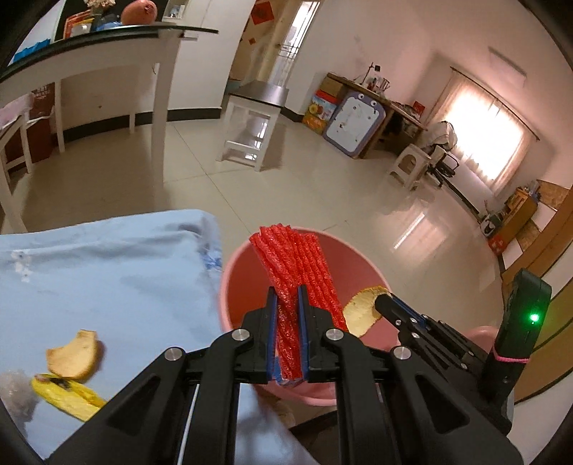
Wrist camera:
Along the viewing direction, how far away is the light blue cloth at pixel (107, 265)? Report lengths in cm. 18.5 cm
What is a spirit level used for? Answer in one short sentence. It shows whether a surface is level or upright.
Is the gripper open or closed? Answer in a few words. Closed or nearly closed
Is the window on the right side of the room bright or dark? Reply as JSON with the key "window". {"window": "bright"}
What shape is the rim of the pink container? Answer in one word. Round
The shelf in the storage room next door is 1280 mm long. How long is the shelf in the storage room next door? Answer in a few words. 1280 mm
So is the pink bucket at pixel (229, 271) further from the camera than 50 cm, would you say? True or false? false
